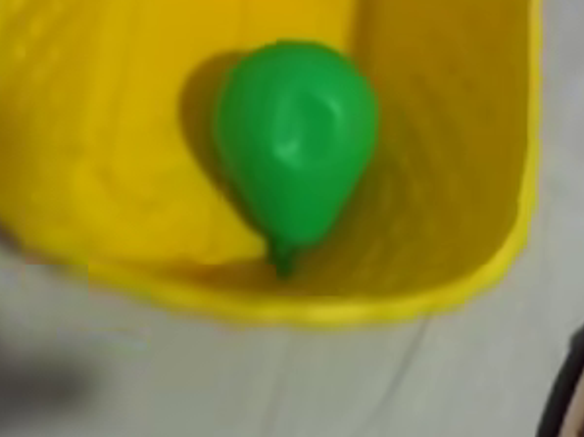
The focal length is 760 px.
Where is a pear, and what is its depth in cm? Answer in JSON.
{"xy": [294, 134], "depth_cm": 29.8}
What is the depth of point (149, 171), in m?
0.334
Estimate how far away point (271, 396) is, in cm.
34.0
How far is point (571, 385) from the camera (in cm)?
36.1
